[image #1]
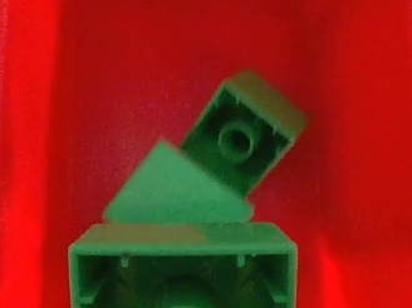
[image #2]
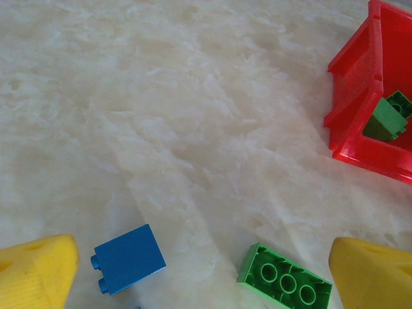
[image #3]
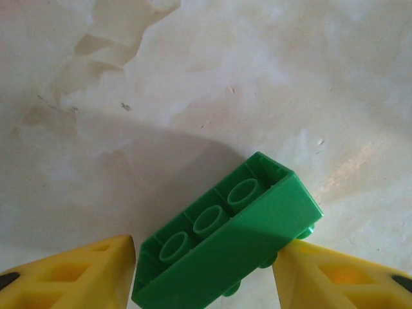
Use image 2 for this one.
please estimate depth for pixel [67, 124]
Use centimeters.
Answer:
~23.5 cm.
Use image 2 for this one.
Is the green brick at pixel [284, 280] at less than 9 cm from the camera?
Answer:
No.
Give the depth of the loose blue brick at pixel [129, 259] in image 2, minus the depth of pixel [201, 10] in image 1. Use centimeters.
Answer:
-4.6 cm.
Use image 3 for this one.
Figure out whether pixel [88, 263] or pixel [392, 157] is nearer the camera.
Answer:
Pixel [88, 263].
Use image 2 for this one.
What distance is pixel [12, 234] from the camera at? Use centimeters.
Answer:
~18.9 cm.
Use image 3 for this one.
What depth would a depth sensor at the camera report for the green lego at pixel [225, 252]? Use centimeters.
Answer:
~7.7 cm.
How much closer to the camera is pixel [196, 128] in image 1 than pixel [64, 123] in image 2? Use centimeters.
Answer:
5.7 cm.
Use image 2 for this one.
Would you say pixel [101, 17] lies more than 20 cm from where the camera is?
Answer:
Yes.
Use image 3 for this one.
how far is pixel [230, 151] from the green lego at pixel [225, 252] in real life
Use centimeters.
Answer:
~4.4 cm.
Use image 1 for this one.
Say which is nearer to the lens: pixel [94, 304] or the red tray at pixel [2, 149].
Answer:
Pixel [94, 304].
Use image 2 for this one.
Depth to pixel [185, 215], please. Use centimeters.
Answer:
~21.6 cm.
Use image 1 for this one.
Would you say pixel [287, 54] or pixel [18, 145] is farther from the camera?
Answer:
Pixel [287, 54].
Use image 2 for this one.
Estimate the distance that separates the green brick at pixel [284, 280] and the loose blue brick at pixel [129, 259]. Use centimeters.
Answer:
~11.6 cm.
